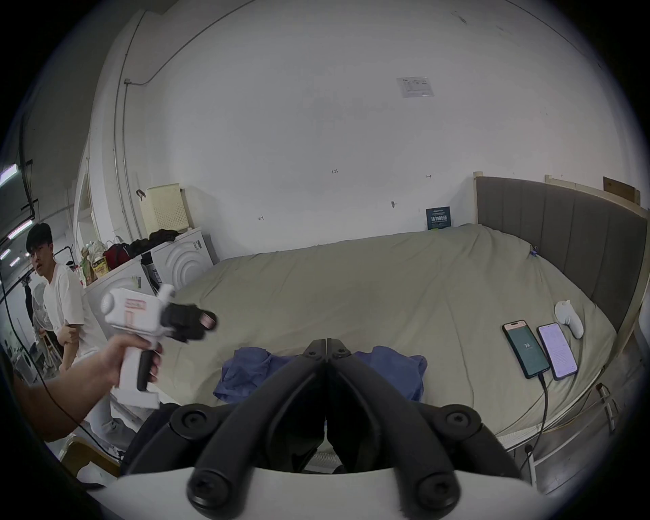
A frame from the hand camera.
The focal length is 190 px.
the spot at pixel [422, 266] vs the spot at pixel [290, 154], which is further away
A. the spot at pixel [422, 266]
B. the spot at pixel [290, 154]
B

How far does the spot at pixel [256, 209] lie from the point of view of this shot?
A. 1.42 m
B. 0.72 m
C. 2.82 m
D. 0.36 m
A

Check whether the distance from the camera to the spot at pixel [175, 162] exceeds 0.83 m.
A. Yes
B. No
A

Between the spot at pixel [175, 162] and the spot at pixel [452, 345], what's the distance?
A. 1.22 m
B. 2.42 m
B

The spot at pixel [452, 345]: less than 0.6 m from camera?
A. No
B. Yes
B

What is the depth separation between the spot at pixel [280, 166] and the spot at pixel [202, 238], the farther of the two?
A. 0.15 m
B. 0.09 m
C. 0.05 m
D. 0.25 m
D

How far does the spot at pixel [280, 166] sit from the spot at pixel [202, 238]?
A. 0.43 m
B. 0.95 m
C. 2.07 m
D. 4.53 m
B

